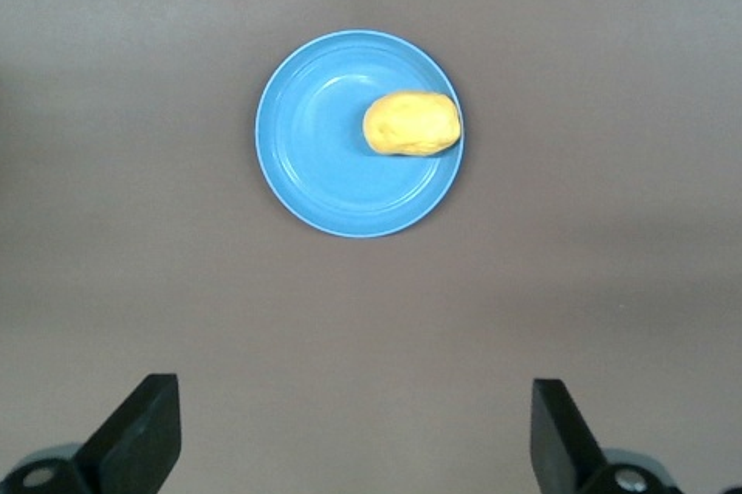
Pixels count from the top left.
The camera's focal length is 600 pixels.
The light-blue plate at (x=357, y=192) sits 599 mm from the camera.
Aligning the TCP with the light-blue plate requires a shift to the left.
